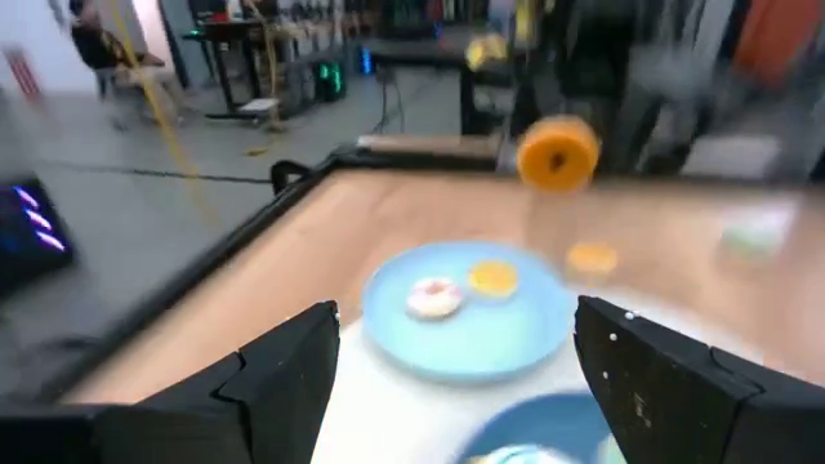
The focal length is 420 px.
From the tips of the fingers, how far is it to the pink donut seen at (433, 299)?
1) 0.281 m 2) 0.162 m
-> 1
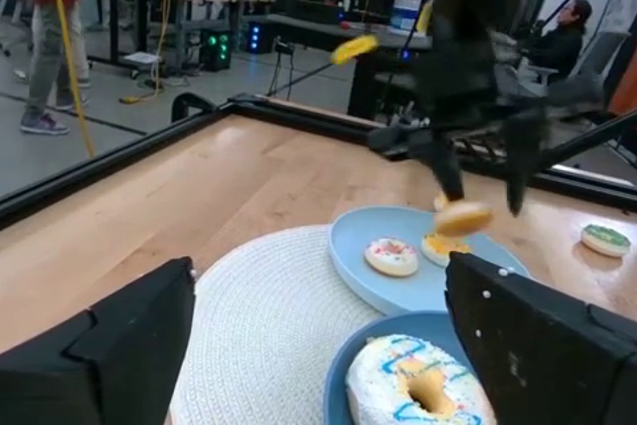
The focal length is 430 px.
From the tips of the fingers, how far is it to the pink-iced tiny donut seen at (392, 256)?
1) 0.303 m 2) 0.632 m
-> 1
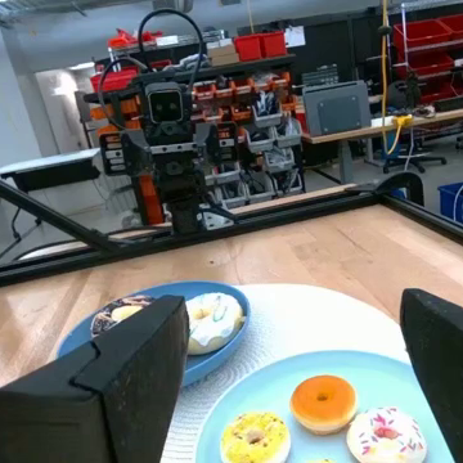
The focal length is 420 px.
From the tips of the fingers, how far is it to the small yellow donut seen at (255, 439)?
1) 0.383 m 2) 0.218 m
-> 2
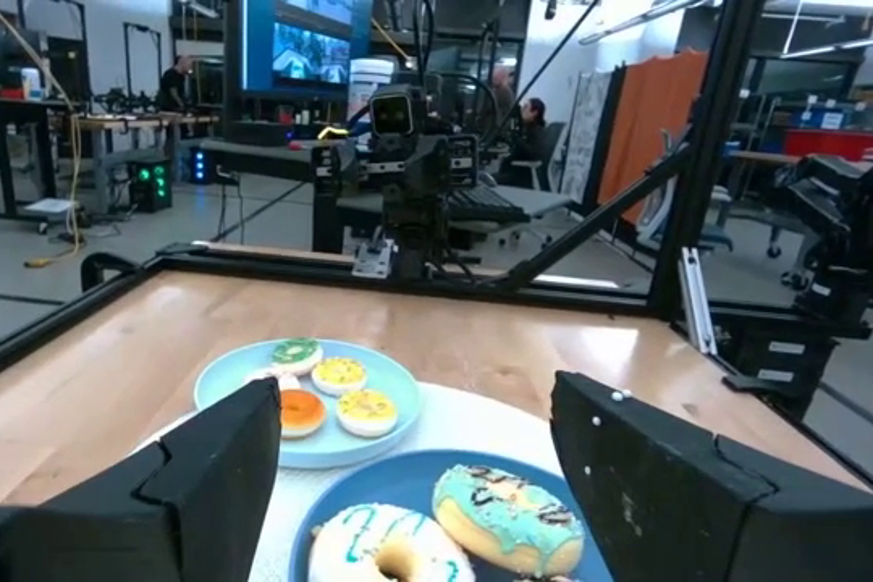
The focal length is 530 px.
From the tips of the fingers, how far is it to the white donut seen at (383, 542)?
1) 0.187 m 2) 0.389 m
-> 1
